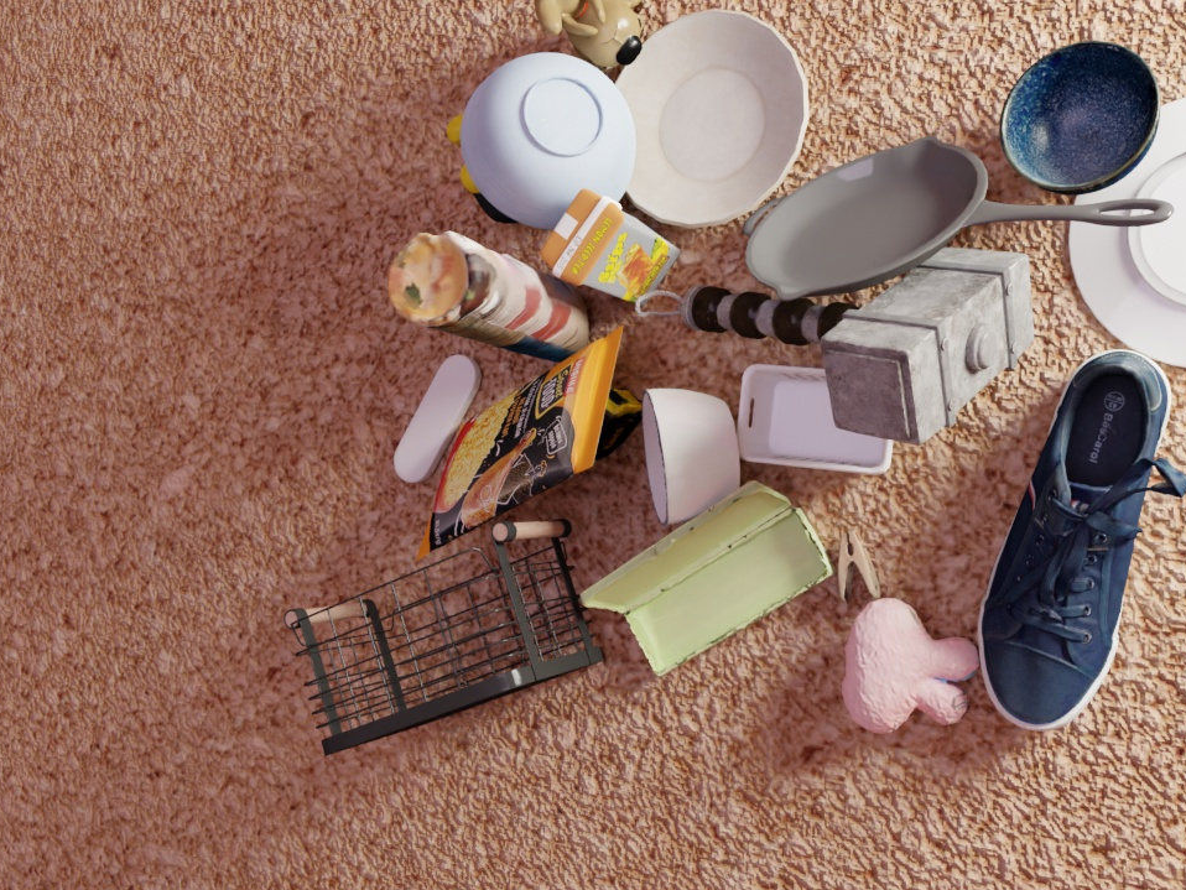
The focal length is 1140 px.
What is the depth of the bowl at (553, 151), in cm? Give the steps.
Opposite edges: (449, 135), (636, 135)
Physical size ~ 15.5 cm
Size in the image = 636 - 449 = 187 px
Distance from the camera = focal length * physical size / size in the image = 1140 * 15.5 / 187 = 94.5 cm
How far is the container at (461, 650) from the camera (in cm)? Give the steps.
Opposite edges: (307, 683), (576, 588)
Physical size ~ 24.9 cm
Size in the image = sqrt((576 - 307)**2 + (683 - 588)**2) = 285 px
Distance from the camera = focal length * physical size / size in the image = 1140 * 24.9 / 285 = 99.6 cm
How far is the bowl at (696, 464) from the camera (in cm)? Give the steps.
Opposite edges: (682, 388), (682, 522)
Physical size ~ 11.1 cm
Size in the image = 522 - 388 = 134 px
Distance from the camera = focal length * physical size / size in the image = 1140 * 11.1 / 134 = 94.4 cm
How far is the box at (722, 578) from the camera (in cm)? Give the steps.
Opposite edges: (631, 630), (807, 518)
Physical size ~ 17.6 cm
Size in the image = sqrt((807 - 631)**2 + (630 - 518)**2) = 209 px
Distance from the camera = focal length * physical size / size in the image = 1140 * 17.6 / 209 = 96.0 cm
